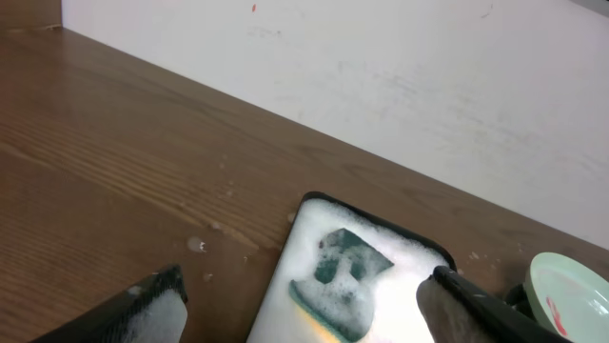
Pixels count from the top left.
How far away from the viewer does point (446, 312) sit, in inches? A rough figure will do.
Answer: Around 3in.
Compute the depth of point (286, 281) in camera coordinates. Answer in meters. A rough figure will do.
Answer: 0.26m, roughly.
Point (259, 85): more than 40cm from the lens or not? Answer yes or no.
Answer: yes
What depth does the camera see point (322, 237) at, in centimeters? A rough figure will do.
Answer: I'd say 31cm.
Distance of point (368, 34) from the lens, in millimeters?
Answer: Looks like 516mm.
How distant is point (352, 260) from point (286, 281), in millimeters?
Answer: Roughly 76mm.
